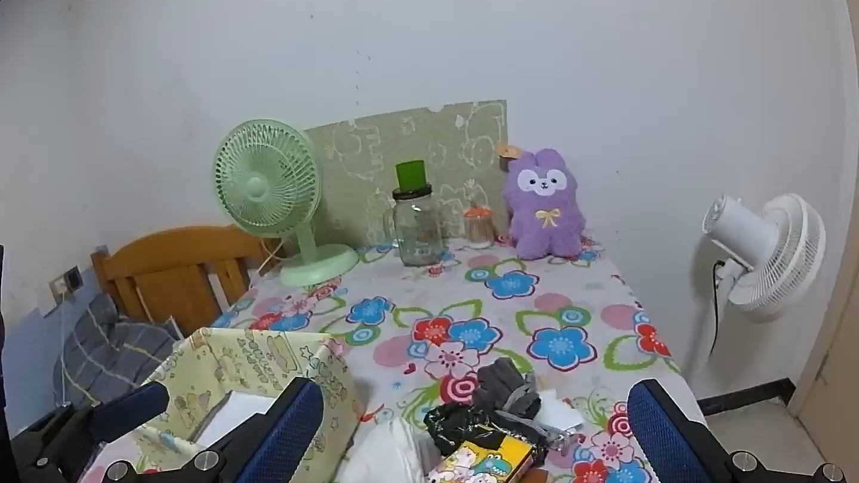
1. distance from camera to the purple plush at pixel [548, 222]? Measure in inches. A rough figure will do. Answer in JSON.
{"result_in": 24}
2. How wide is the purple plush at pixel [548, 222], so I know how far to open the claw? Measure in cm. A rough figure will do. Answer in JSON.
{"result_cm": 12}
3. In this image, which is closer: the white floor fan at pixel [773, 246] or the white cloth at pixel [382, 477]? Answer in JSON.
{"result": "white cloth"}
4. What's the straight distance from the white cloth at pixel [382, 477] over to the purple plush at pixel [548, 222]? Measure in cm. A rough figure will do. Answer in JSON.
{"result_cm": 50}
